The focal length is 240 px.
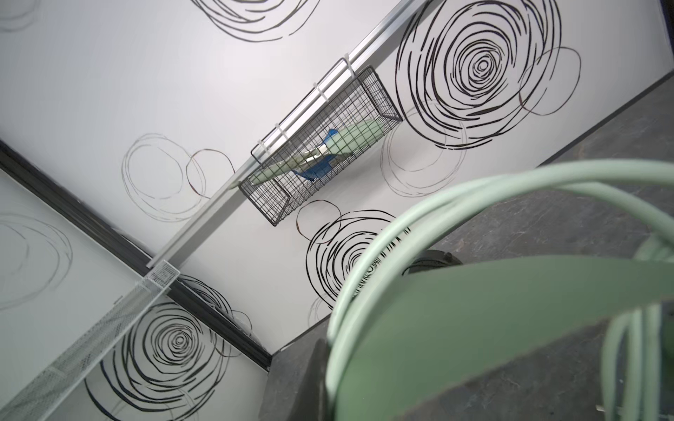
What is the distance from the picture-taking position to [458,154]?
1.799 feet

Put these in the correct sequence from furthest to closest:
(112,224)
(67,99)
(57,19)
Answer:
(112,224) > (67,99) > (57,19)

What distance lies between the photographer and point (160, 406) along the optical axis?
0.499m

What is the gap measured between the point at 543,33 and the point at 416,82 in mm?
250

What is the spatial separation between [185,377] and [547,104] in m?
1.007

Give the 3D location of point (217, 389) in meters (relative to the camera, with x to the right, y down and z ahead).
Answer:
(-0.301, 0.419, 0.602)

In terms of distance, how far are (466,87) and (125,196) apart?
834 millimetres

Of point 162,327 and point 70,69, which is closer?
point 70,69

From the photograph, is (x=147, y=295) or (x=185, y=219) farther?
(x=185, y=219)

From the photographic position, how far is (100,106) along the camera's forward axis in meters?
0.510

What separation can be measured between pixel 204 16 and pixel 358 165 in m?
0.410

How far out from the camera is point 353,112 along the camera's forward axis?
48.3 centimetres

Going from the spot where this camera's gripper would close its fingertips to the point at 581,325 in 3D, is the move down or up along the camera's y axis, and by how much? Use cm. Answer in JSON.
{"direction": "up", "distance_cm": 2.9}

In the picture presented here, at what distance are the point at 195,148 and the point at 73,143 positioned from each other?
0.275 metres

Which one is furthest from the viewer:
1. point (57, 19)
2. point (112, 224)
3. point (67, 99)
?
point (112, 224)

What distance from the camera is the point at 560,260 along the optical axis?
0.215 ft

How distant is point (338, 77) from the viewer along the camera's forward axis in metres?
0.463

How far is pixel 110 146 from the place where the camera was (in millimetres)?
542

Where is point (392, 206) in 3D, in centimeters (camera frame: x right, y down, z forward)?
(14.7, -1.7, 60.0)

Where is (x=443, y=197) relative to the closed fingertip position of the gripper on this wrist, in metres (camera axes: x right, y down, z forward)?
(0.036, -0.056, -0.019)

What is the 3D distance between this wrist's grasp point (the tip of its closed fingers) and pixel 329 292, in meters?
0.620

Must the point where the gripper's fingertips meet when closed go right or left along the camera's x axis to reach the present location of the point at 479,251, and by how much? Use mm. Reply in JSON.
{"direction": "right", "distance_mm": 290}

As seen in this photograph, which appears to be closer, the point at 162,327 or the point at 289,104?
the point at 289,104

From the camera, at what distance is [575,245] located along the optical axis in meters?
0.357

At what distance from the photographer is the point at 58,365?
15.32 inches

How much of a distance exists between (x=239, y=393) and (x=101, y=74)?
2.540ft

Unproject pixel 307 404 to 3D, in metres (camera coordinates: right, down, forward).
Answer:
(-0.008, 0.050, 0.066)
